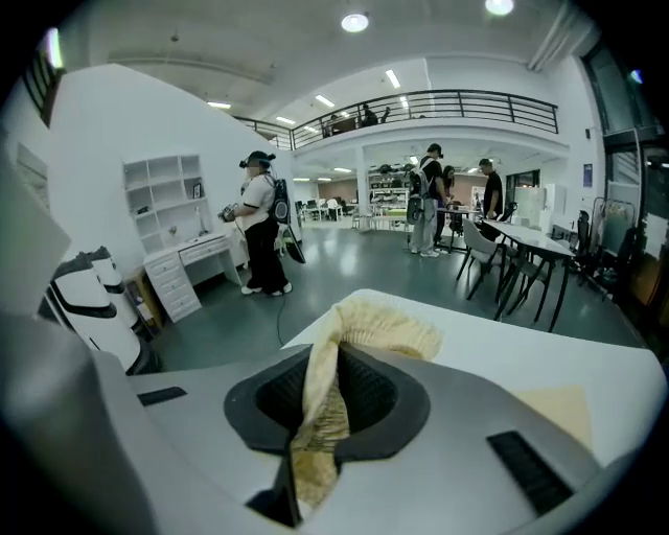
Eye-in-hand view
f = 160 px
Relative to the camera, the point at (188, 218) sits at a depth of 1.670 metres.
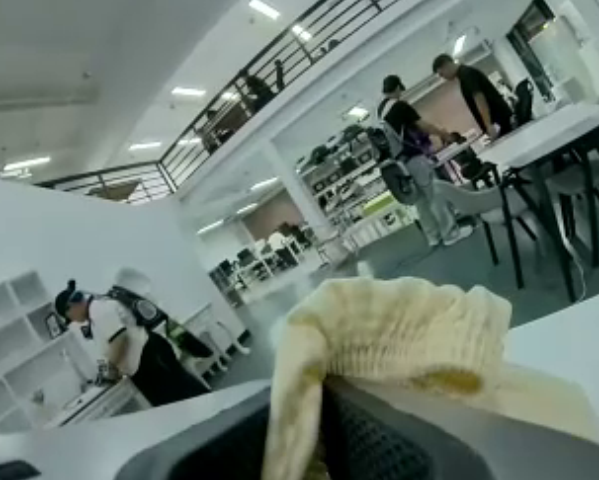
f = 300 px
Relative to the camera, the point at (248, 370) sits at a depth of 2.989 metres.
